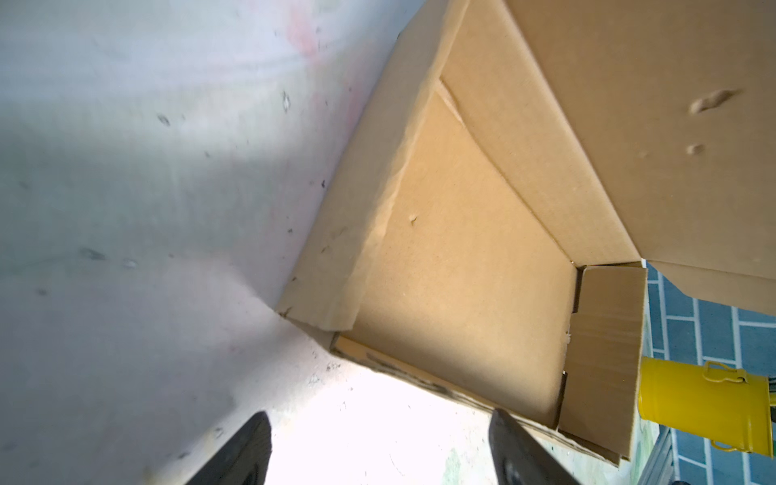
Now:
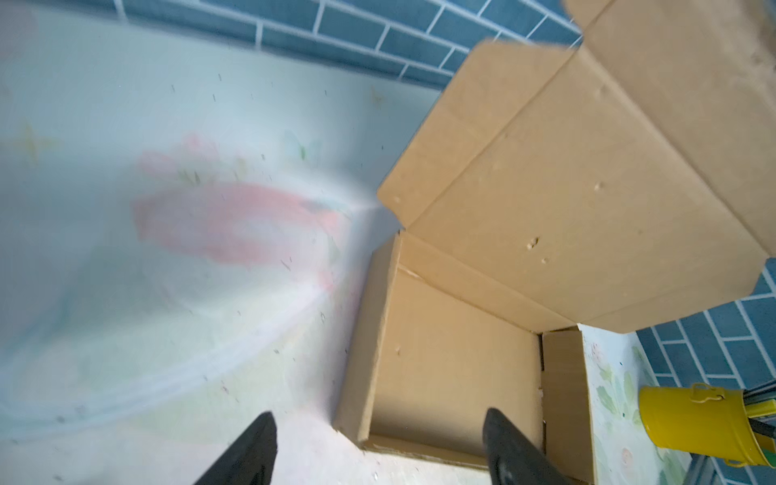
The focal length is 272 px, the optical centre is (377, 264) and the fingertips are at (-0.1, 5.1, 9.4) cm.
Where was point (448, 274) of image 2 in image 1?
[514, 121]
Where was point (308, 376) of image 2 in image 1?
[236, 199]
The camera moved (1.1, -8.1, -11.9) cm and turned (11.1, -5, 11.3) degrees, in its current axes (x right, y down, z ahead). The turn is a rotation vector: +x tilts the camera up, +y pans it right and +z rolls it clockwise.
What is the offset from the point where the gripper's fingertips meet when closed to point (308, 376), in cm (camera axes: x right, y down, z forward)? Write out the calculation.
Same point in image 1: (236, 199)
Lens distortion: small, but non-square pixels can throw off triangulation
Depth by eye ≈ 23.3 cm
Right of the camera ≈ -5.9 cm
Down from the camera ≈ 8.9 cm
From the fingertips = (right, down, depth) − fingertips = (-5.9, 8.9, 23.3) − (-0.1, 5.1, 9.4) = (-5.8, 3.8, 13.9) cm
Between the fingers? no
